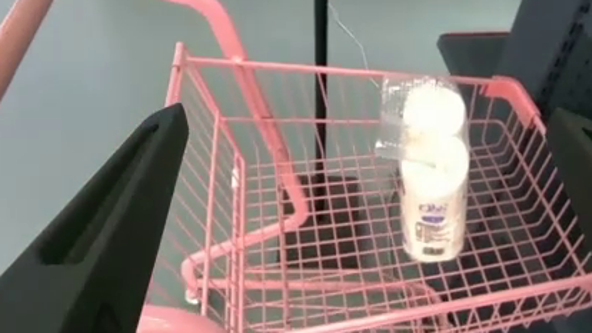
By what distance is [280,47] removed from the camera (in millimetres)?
1934

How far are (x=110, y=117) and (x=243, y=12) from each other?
780mm

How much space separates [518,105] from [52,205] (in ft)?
4.397

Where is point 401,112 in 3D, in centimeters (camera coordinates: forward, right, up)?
(53.8, 12.3, 6.3)

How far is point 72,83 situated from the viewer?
1767 mm

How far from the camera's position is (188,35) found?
6.451 feet

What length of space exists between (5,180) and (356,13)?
146.8 cm

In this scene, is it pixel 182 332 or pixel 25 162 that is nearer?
pixel 182 332

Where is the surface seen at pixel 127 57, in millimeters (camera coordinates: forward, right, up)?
(1866, -654, 426)

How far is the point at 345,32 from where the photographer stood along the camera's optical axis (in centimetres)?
196.9

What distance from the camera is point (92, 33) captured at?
6.418 ft

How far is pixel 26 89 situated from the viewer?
1748mm

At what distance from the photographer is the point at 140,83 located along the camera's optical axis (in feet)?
5.816

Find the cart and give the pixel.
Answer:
(293, 72)

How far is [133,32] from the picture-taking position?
1966 millimetres

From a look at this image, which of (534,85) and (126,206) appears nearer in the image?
(126,206)

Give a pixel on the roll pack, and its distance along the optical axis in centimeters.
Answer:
[433,176], 47.0 centimeters

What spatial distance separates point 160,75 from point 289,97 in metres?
0.504

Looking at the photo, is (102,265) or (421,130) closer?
(102,265)
